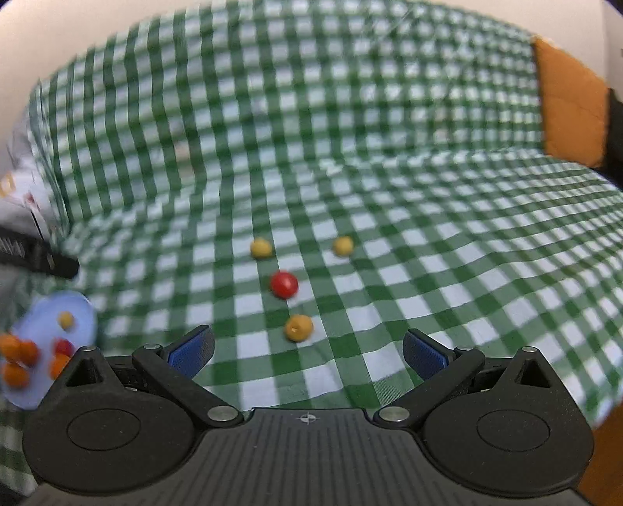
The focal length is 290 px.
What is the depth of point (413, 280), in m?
0.329
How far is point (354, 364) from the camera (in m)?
0.252
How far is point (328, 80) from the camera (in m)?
0.528
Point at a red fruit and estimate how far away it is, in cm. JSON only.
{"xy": [284, 285], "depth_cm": 32.1}
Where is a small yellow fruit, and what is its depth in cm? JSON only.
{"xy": [299, 327], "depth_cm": 27.4}
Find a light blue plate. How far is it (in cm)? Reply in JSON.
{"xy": [68, 301], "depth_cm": 31.3}
